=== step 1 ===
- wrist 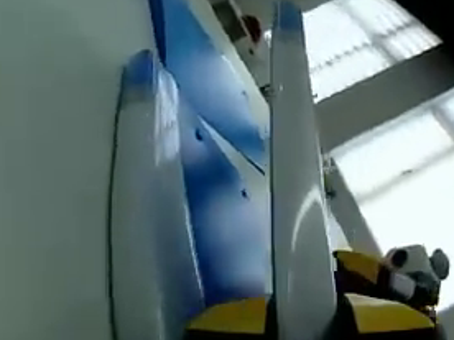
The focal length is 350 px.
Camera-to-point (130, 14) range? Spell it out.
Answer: thirty centimetres
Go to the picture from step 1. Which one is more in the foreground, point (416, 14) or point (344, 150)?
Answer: point (344, 150)
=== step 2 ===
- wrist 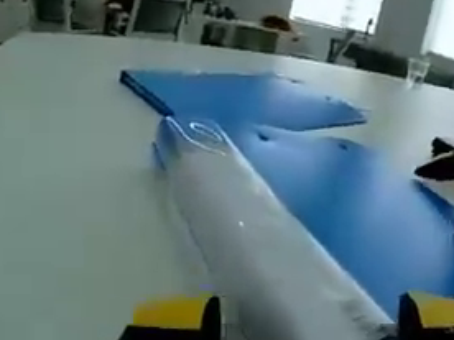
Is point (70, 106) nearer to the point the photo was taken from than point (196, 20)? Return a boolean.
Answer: true
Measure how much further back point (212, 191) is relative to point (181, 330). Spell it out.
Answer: nine centimetres
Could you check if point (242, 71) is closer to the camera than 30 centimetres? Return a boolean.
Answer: false
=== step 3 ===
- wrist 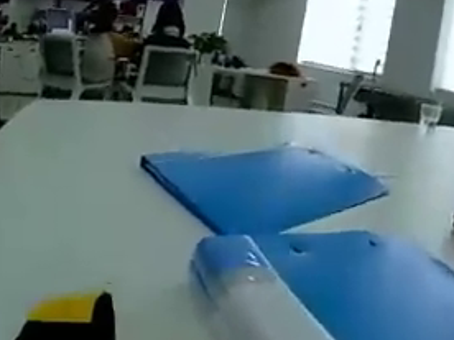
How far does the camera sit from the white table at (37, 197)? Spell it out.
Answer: thirty-eight centimetres
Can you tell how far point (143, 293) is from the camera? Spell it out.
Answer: twenty-six centimetres
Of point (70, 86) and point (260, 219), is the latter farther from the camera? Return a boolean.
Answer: false
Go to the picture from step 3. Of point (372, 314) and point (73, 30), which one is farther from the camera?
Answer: point (73, 30)
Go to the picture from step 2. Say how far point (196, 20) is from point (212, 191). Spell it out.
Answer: three hundred thirty-four centimetres
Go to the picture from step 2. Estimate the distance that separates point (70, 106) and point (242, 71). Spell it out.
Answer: forty-four centimetres
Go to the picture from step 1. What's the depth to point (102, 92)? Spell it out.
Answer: twenty centimetres
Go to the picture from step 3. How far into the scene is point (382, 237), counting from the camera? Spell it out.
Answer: thirty-three centimetres
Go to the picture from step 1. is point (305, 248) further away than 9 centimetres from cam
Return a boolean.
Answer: true
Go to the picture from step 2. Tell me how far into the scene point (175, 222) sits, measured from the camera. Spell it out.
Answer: twenty-two centimetres
